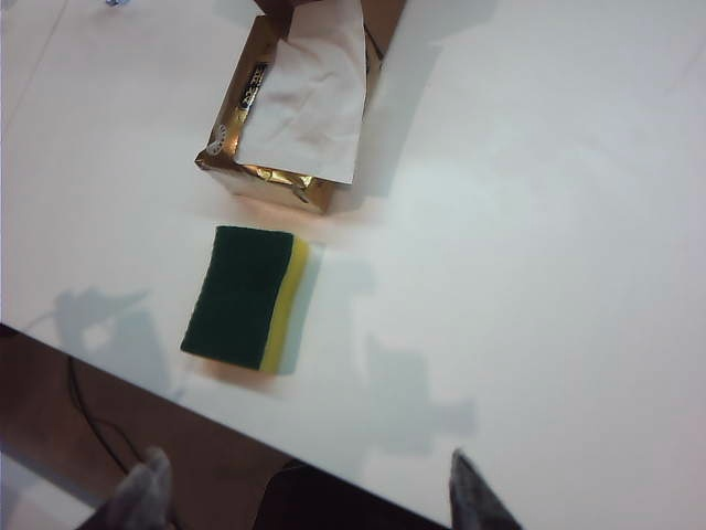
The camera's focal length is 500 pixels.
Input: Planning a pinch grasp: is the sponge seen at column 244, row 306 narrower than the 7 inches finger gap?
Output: yes
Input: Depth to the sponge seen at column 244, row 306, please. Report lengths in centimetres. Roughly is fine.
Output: 37 centimetres
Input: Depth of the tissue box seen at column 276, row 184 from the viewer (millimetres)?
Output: 359 millimetres
